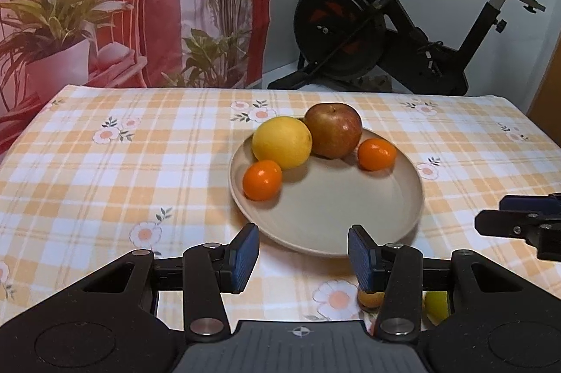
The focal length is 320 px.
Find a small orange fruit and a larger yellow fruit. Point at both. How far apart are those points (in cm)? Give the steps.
Small orange fruit: at (261, 183), depth: about 29.4 cm
Larger yellow fruit: at (280, 140), depth: about 31.5 cm
Gap across the image: about 4.3 cm
Depth gap = 31.5 - 29.4 = 2.1 cm
Distance = sqrt(gap across the image^2 + depth gap^2) = sqrt(4.3^2 + 2.1^2) = 4.8 cm
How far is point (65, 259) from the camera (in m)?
0.22
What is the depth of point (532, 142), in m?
0.47
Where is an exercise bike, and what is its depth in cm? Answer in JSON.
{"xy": [343, 36], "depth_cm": 135.4}
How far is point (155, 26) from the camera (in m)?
0.64
